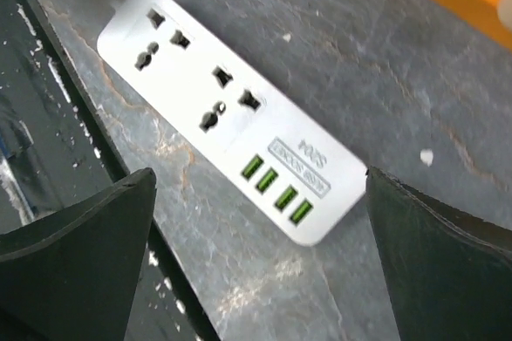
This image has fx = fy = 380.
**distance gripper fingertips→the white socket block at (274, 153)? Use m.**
0.032 m

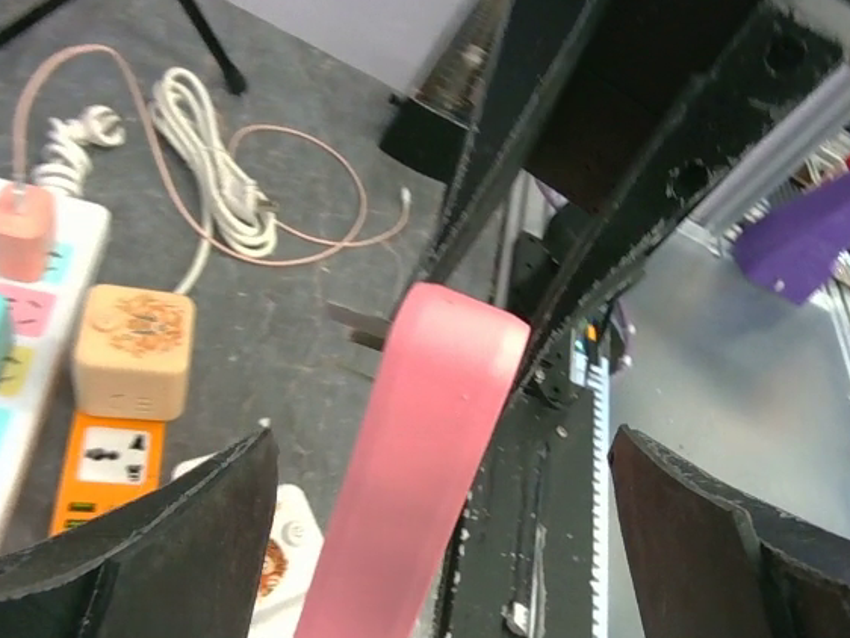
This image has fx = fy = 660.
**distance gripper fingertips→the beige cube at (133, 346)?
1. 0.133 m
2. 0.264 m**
2

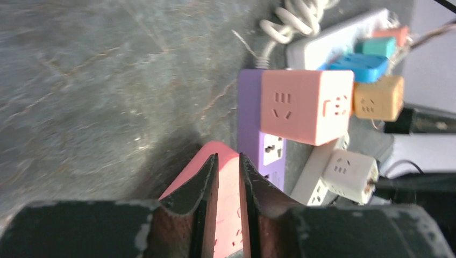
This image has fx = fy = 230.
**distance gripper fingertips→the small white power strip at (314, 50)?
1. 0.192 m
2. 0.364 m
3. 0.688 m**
1

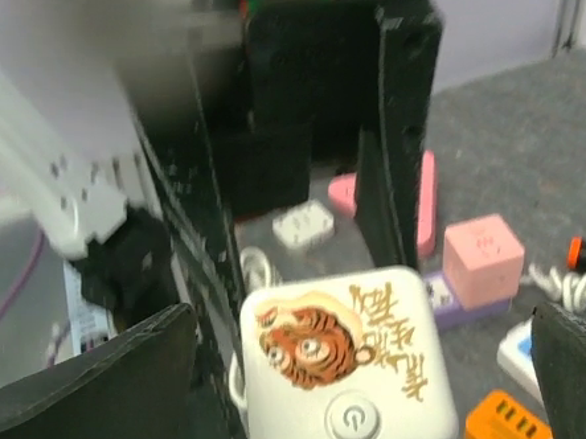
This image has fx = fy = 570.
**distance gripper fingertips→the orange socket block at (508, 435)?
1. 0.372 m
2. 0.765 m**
1

